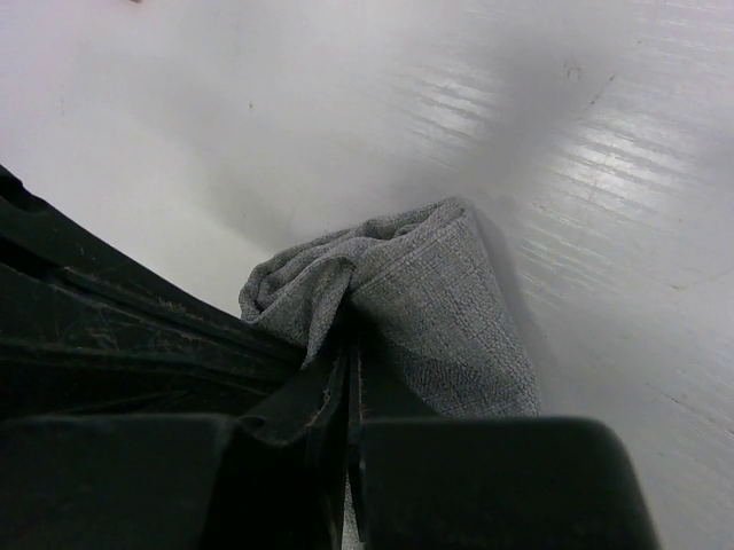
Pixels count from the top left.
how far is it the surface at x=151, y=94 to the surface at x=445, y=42 around 15.8 cm
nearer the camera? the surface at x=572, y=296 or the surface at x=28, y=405 the surface at x=28, y=405
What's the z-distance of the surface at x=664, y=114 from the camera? around 10.1 cm
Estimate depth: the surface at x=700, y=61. around 9.6 cm
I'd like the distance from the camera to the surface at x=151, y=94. around 21.9 cm
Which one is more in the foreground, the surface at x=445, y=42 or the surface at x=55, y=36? the surface at x=445, y=42
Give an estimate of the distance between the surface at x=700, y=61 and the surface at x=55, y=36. around 33.0 cm
